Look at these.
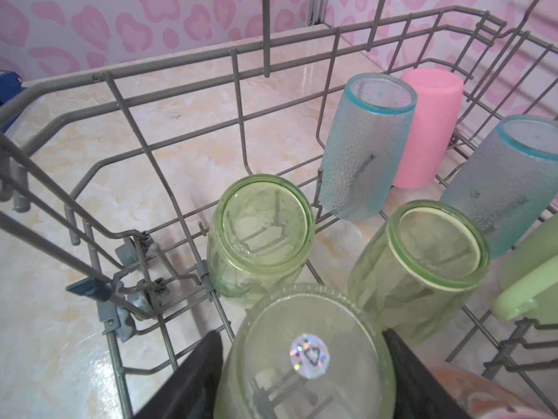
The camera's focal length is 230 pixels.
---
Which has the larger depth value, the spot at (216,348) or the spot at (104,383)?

the spot at (104,383)

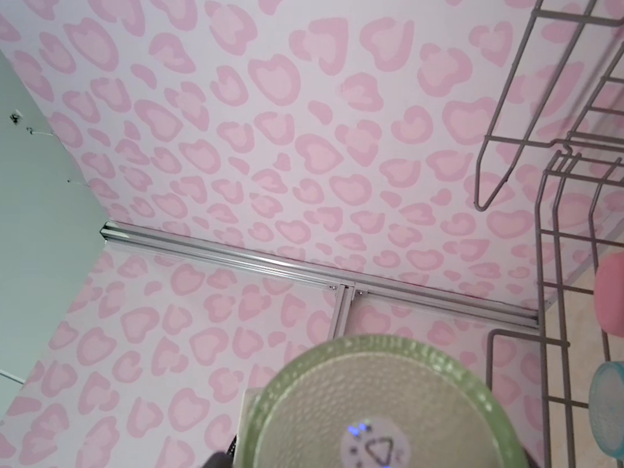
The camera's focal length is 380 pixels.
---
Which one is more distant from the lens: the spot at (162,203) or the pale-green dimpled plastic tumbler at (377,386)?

the spot at (162,203)

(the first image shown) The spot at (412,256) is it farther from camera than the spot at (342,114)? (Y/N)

N

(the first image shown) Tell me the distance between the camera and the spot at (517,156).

roughly 0.170 meters

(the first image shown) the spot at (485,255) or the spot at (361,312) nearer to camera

the spot at (361,312)

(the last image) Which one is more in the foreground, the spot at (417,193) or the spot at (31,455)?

the spot at (417,193)

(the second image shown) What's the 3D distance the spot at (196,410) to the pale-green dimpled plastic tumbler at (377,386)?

roughly 0.729 meters

